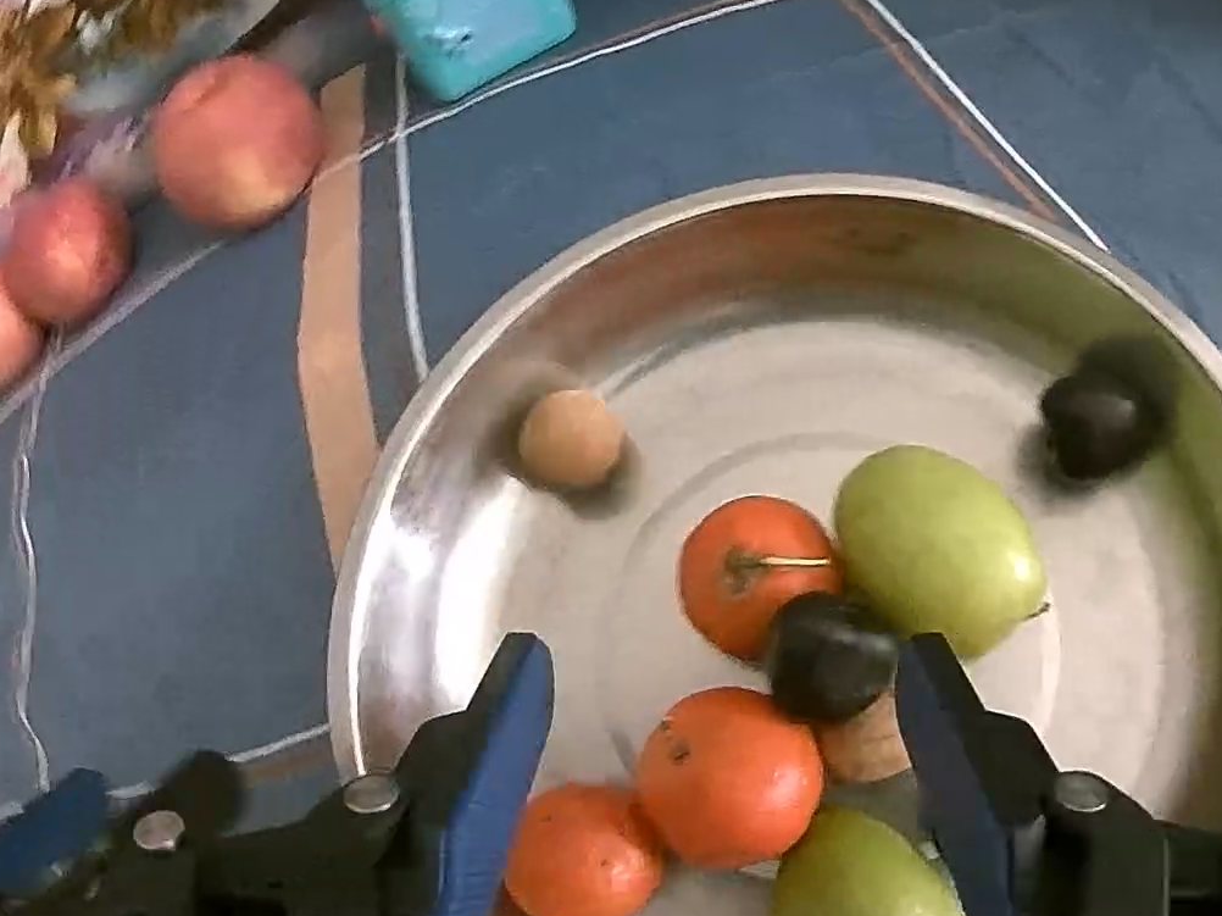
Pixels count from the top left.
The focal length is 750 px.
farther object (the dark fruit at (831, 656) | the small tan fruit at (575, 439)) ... the small tan fruit
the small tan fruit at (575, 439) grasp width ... 2.8 cm
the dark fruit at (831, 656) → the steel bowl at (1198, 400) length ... 10.5 cm
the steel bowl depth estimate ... 14.9 cm
